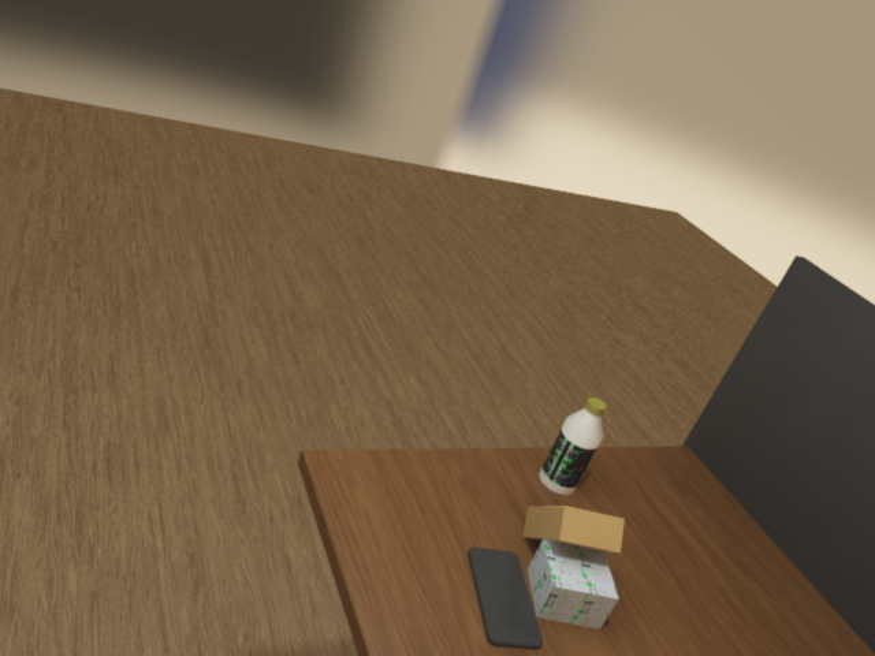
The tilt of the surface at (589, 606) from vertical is 0 degrees.
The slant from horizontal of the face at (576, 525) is 46 degrees.
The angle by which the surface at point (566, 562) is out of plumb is 90 degrees.
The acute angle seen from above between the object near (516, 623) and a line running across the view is 81 degrees.
